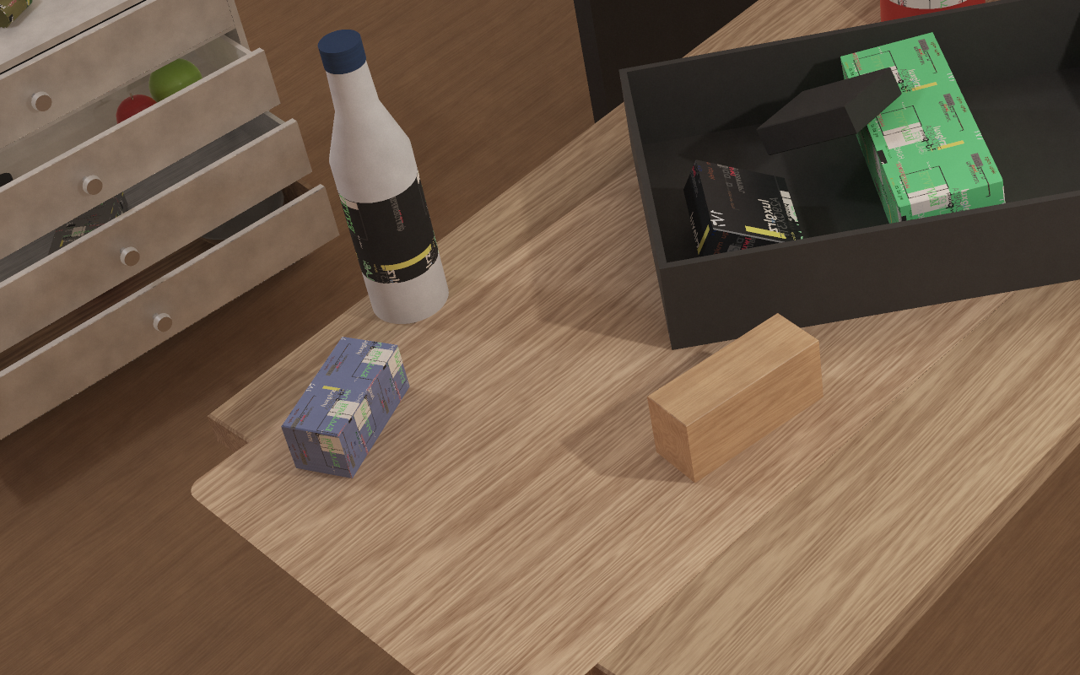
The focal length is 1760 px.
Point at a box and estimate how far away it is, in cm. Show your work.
Location: (829, 111)
Edge pixels: (758, 132), (900, 92)
Span in pixels = √((900 − 758)² + (132 − 92)²) = 148 px
Actual span ≈ 10.9 cm
Depth = focal length × actual span / span in pixels = 1760 × 10.9 / 148 = 129.6 cm
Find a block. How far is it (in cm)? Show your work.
Location: (736, 396)
Edge pixels: (656, 449), (819, 341)
Span in pixels = √((819 − 656)² + (449 − 341)²) = 196 px
Actual span ≈ 12.9 cm
Depth = focal length × actual span / span in pixels = 1760 × 12.9 / 196 = 115.8 cm
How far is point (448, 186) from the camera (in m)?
2.972
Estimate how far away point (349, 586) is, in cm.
113.6
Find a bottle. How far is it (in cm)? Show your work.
Location: (380, 191)
Edge pixels: (336, 186), (416, 165)
Span in pixels = √((416 − 336)² + (186 − 165)²) = 83 px
Actual span ≈ 5.9 cm
Depth = focal length × actual span / span in pixels = 1760 × 5.9 / 83 = 125.1 cm
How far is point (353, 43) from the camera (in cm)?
119.6
